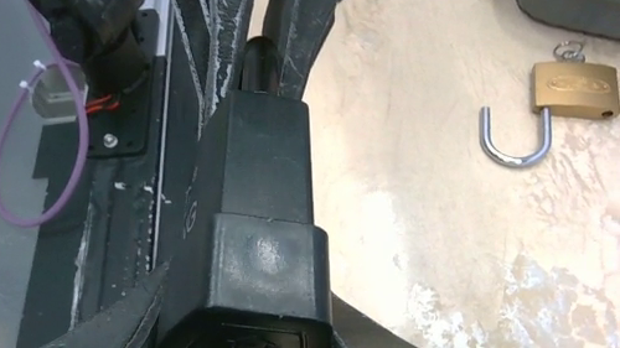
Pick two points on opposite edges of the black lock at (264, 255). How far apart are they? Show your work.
Real size ~ 2.9 cm
Endpoints: (182, 246), (328, 263)
Size in the image = sqrt((328 - 182)**2 + (263 - 246)**2) = 147 px
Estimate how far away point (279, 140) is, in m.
0.10
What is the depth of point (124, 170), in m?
0.47
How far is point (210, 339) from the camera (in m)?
0.09
